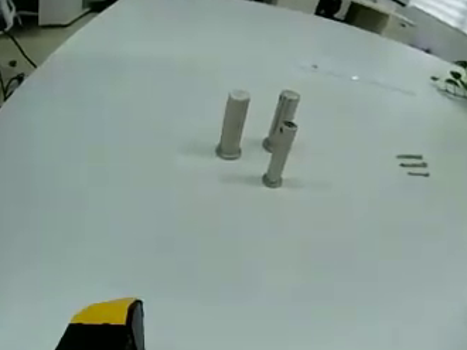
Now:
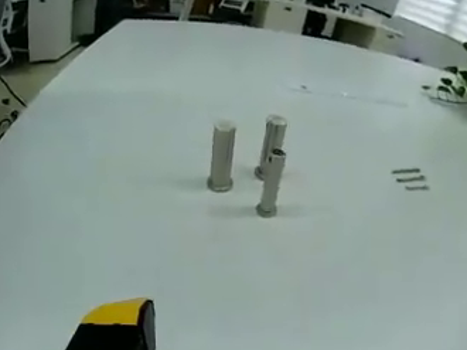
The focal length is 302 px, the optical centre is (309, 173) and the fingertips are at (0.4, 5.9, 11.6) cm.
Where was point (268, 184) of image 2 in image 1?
[276, 155]
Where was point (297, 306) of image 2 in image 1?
[298, 278]
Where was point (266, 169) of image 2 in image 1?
[276, 140]
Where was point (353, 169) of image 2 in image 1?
[359, 149]
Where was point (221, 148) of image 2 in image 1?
[233, 116]
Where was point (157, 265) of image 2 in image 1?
[161, 229]
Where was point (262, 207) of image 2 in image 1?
[268, 178]
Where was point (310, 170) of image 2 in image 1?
[318, 146]
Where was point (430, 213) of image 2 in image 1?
[432, 201]
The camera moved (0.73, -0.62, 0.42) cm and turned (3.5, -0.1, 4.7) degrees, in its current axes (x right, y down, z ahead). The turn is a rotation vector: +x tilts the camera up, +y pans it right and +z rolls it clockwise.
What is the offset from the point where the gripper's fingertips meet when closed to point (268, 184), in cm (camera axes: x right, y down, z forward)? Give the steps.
Match in image 1: (276, 155)
Lens distortion: small
Corrected for the turn = (276, 155) rotated by (-3.5, 0.1, -4.7) degrees = (276, 176)
Shift in x = 276 - 268 = 8 px, too small to triangulate
Depth ≈ 25.6 cm
Right of the camera = (x - centre x) × depth / focal length = (268 - 309) × 25.6 / 302 = -3.5 cm
Down from the camera = (y - centre y) × depth / focal length = (184 - 173) × 25.6 / 302 = 0.9 cm
Offset = (right, down, depth) - fingertips = (-3.5, 0.9, 25.6) - (0.4, 5.9, 11.6) = (-3.9, -5.0, 14.0) cm
Between the fingers? no
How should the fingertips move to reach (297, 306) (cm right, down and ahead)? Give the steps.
Match in image 1: (298, 278)
Lens distortion: noticeable, but triangulation still works here
Corrected for the turn = (298, 278) rotated by (-3.5, 0.1, -4.7) degrees = (308, 300)
Shift in x = 308 - 297 = 11 px
Pixels from centre = 308 - 309 = -1 px
Depth = (focal length × move right - pixels from centre × move ahead) / shift = (302 × 0.73 - (-1) × 0.42) / 11 = (220.46 - (-0.42)) / 11 = 220.88 / 11 = 20.1 cm
Right of the camera ≈ -0.8 cm
Down from the camera ≈ 9.5 cm
Offset = (right, down, depth) - fingertips = (-0.8, 9.5, 20.1) - (0.4, 5.9, 11.6) = (-1.2, 3.6, 8.5) cm
Between the fingers? no
